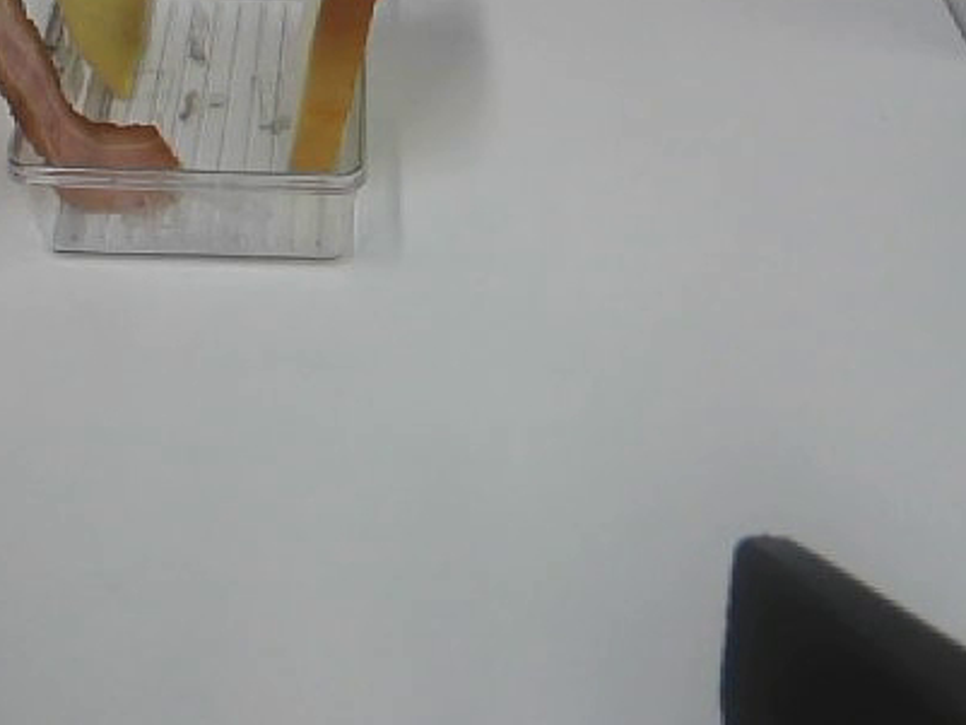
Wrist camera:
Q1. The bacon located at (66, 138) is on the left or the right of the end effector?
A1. left

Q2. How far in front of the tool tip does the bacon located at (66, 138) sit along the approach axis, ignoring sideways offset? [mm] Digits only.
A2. 354

